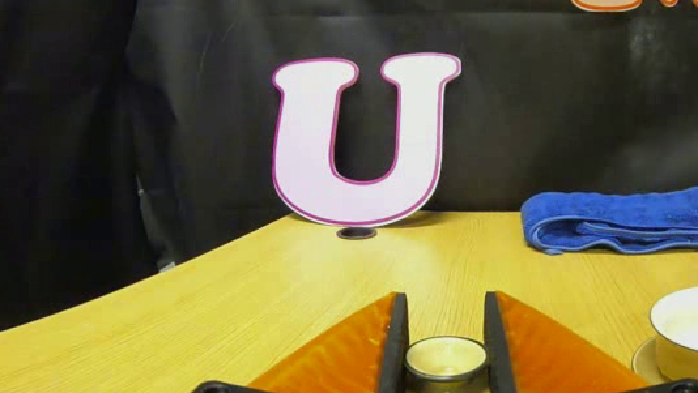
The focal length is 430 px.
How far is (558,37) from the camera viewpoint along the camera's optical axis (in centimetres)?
53.0

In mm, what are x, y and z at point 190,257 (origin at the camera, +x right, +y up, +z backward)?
(-354, -166, -882)

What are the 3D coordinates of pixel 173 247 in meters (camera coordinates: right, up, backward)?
(-0.398, -0.145, -0.887)

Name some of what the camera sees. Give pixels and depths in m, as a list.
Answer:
- folded blue towel (643, 217): 0.433 m
- wooden table (238, 314): 0.334 m

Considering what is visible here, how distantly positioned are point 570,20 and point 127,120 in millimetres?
897

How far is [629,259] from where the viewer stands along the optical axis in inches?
15.03

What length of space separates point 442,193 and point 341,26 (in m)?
0.376

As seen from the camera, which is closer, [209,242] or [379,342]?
[379,342]

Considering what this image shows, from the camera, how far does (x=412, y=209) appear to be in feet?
1.974

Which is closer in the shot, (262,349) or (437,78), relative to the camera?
(262,349)

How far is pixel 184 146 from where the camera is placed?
2.661 feet

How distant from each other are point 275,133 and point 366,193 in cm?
23.3

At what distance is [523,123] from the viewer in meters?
0.608

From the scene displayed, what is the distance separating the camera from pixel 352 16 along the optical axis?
66.8 cm

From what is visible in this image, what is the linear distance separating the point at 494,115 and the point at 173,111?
62.7 cm

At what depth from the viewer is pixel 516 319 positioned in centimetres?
11.6

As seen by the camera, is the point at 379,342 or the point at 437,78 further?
the point at 437,78

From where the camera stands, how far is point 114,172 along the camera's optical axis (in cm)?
81.4
